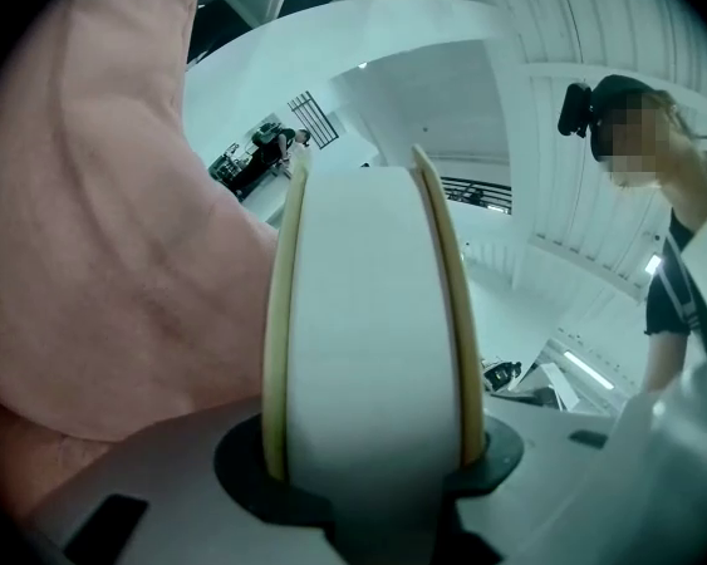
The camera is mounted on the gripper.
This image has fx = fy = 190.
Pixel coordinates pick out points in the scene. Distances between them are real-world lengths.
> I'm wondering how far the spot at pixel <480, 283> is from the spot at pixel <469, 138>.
~4.07 metres
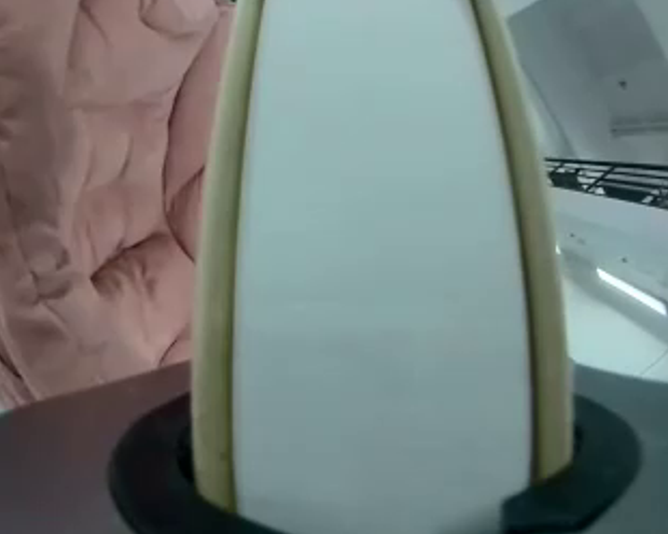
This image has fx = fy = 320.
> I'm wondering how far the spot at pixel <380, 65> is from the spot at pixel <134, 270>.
~0.70 metres
